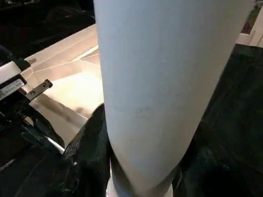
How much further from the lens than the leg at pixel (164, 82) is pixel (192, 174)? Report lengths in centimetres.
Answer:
2.8 cm
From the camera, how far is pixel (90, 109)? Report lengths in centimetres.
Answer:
29.1 cm
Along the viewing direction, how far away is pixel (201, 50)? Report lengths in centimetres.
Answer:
4.2 cm
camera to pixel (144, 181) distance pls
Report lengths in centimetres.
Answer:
7.8 cm
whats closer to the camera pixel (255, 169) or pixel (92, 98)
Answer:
pixel (255, 169)
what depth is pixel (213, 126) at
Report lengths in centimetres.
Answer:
25.4 cm
